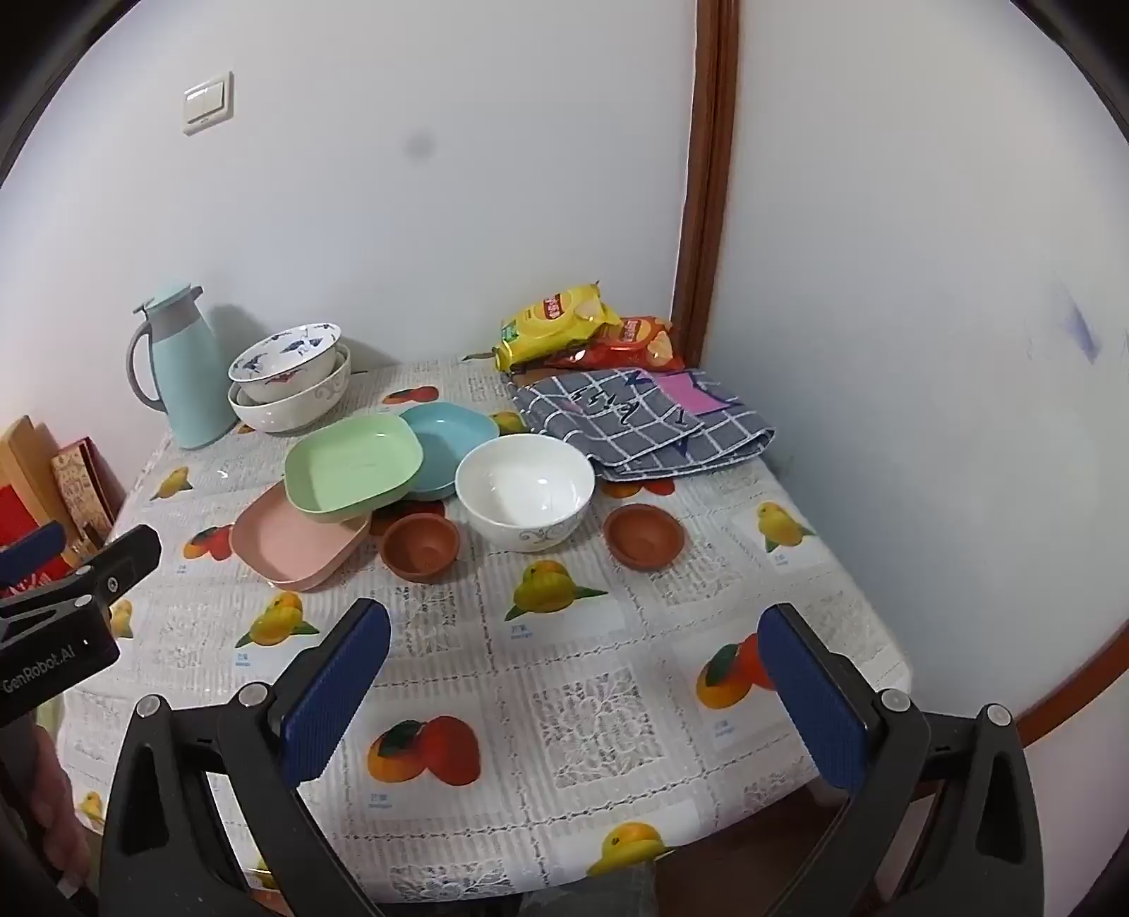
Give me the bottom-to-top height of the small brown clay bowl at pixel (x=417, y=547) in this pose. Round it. I'd say 1 inch.
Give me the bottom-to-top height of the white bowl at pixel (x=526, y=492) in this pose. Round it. It's 2 inches tall.
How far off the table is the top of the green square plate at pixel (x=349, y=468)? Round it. It reaches 2 inches.
